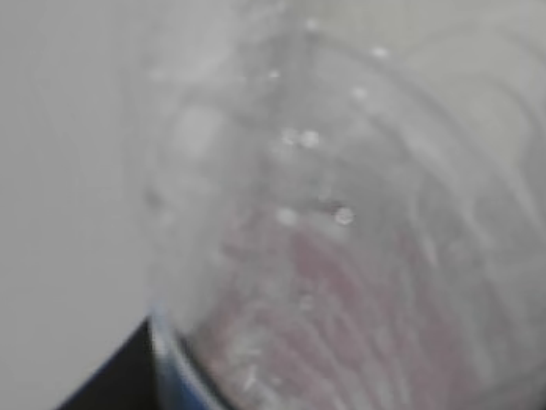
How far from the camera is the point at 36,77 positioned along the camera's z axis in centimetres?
32.0

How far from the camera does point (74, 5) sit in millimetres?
324

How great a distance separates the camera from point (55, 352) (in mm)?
326

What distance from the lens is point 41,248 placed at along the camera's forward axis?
1.062 ft

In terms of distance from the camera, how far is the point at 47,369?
0.33 meters

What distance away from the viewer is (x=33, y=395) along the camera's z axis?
0.33m

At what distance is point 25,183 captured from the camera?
0.32m
